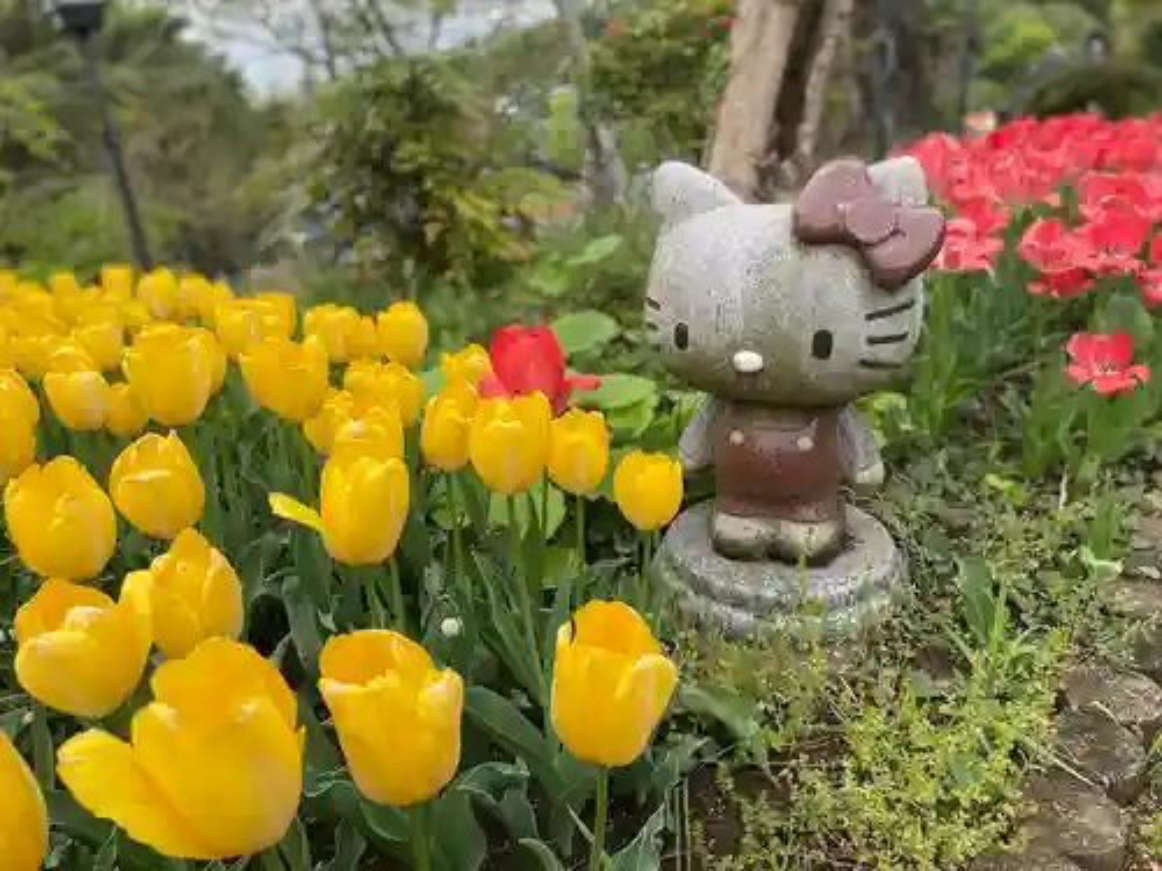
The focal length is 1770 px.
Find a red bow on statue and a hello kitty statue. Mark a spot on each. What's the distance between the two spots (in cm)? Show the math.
Red bow on statue: pixel (868, 224), depth ≈ 179.4 cm
Hello kitty statue: pixel (786, 386), depth ≈ 185.4 cm
Difference in the image plane ≈ 18.0 cm
Depth difference = 185.4 - 179.4 = 6.0 cm
Straight-line distance = √(difference in the image plane² + depth difference²) = √(18.0² + 6.0²) = 19.0 cm
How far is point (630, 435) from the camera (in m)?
2.30
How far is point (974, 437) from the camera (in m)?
2.46
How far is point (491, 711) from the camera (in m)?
1.57
